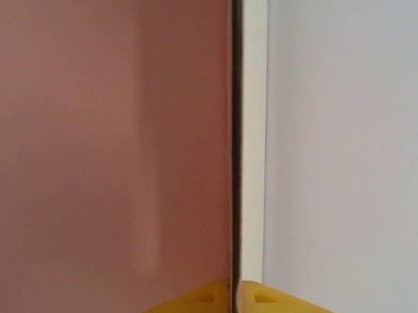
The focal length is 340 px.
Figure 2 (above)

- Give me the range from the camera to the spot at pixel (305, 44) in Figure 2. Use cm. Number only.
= 46.3
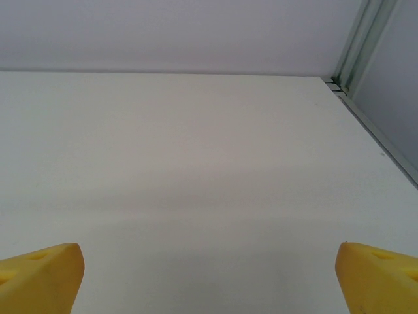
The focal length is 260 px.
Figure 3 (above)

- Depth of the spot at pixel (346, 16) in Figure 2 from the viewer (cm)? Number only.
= 43.5
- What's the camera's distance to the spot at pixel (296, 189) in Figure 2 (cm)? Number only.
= 47.8
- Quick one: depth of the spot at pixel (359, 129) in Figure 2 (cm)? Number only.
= 43.2
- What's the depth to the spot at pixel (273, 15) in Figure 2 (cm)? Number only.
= 47.9
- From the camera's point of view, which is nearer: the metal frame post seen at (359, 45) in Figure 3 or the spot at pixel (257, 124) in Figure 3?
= spot at pixel (257, 124) in Figure 3
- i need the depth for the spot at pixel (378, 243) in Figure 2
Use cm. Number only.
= 42.4
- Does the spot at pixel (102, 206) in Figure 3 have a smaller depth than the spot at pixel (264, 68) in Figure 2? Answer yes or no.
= Yes.
